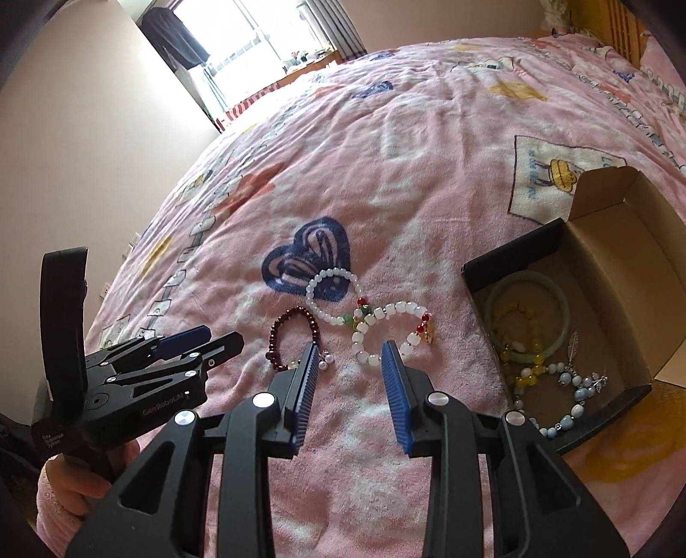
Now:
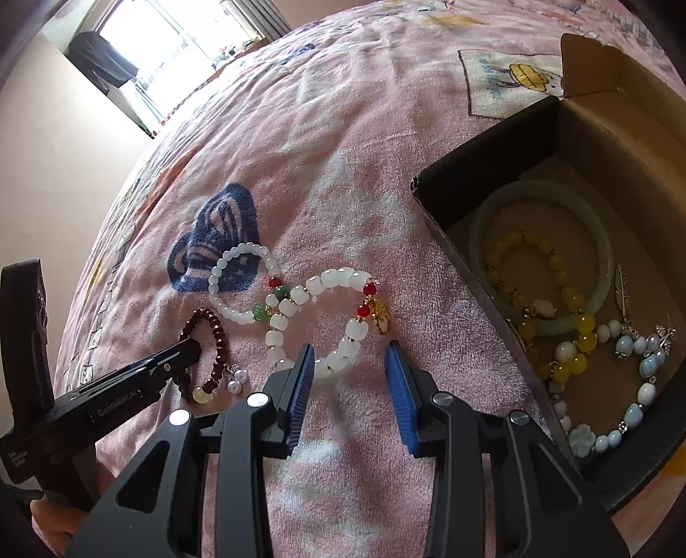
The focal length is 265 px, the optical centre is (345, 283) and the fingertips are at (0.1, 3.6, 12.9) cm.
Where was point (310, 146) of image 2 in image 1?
[395, 207]
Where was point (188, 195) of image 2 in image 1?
[281, 211]
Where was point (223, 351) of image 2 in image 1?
[317, 339]
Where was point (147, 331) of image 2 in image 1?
[234, 313]
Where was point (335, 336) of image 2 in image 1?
[399, 341]
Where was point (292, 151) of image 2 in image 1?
[381, 207]
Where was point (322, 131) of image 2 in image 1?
[405, 196]
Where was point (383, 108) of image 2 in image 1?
[451, 191]
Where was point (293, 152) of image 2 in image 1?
[382, 207]
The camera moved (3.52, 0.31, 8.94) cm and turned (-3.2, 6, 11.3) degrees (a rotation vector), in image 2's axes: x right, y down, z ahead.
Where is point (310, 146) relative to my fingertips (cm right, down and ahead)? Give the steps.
Match in image 1: (395, 207)
Lens distortion: too large to triangulate
Estimated depth ≈ 19.2 cm
Right of the camera ≈ -2.8 cm
Down from the camera ≈ -11.0 cm
From the fingertips = (right, down, depth) − fingertips = (-2.8, -11.0, 19.2) − (0.1, 3.6, 12.9) = (-2.9, -14.6, 6.3) cm
Is that point where the fingertips would close? no
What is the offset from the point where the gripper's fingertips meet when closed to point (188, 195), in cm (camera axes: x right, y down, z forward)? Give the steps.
Match in image 1: (281, 211)
Lens distortion: too large to triangulate
Estimated depth ≈ 26.1 cm
Right of the camera ≈ -18.6 cm
Down from the camera ≈ -10.4 cm
From the fingertips = (right, down, depth) − fingertips = (-18.6, -10.4, 26.1) − (0.1, 3.6, 12.9) = (-18.7, -14.0, 13.2) cm
Is that point where the fingertips would close? no
